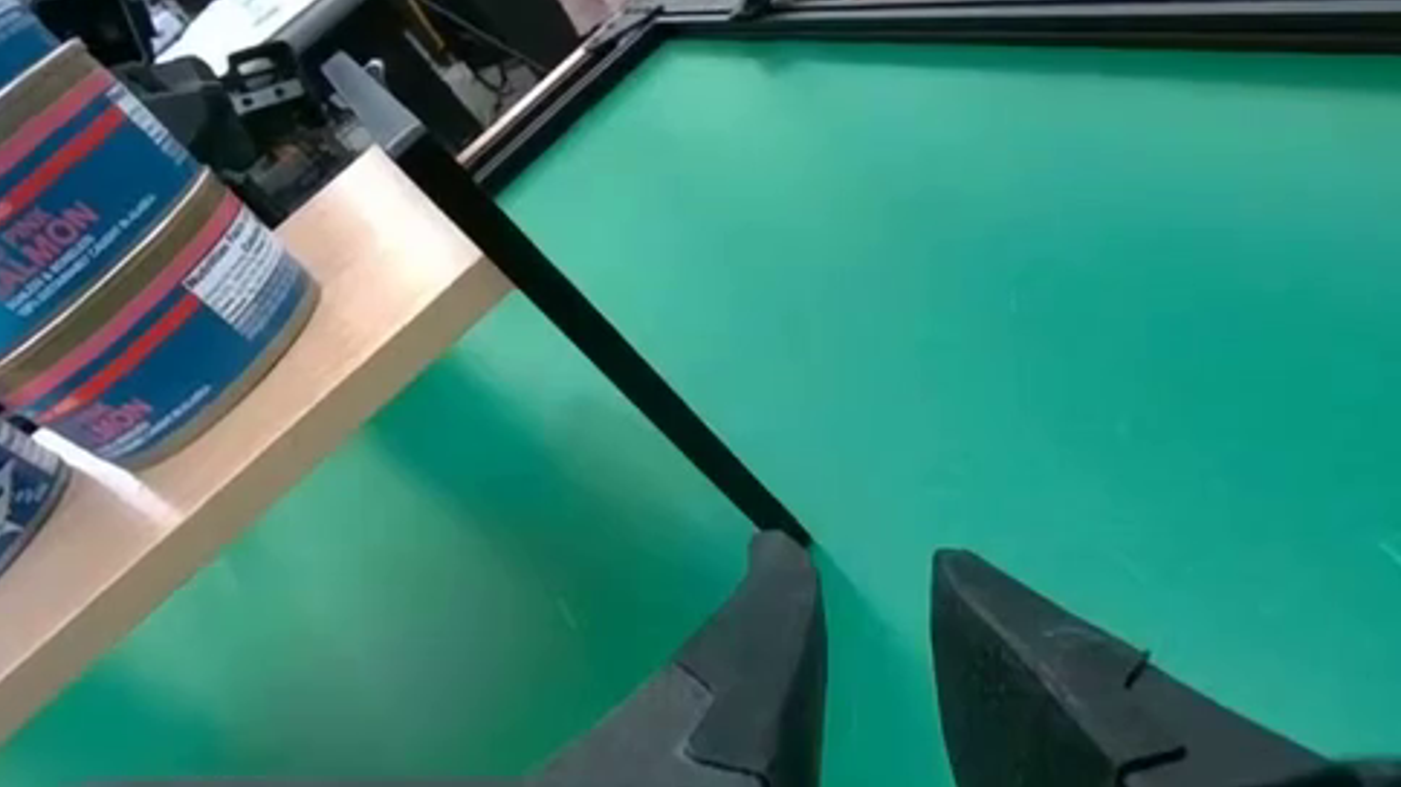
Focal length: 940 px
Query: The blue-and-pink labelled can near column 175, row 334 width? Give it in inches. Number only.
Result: 1.7
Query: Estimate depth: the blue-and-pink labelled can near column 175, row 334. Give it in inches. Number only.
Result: 9.8
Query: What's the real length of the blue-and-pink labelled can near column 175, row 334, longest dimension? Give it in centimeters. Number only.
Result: 7.7
